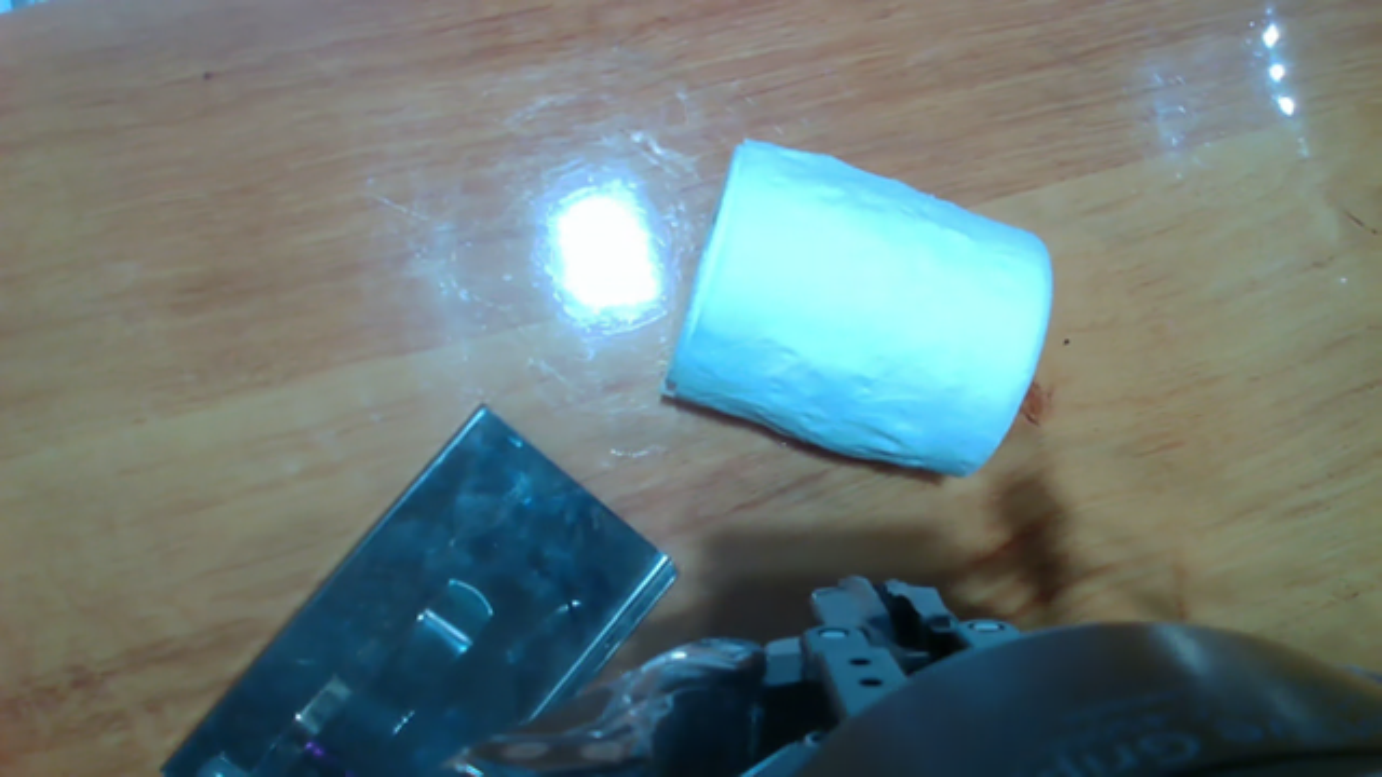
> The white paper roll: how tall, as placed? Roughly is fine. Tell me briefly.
It stands 9 centimeters high.
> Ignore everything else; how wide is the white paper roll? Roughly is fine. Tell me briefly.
About 11 centimeters, judging by the image.
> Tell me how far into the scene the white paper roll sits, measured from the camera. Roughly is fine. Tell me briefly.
Roughly 30 centimeters from the viewpoint.
